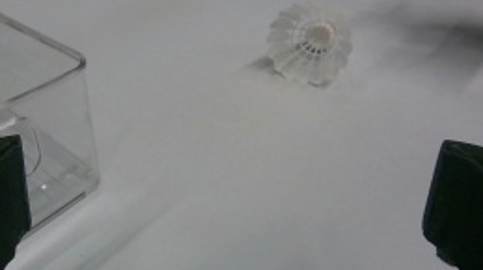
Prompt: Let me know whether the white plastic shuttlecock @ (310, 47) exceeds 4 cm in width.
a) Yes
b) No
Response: a)

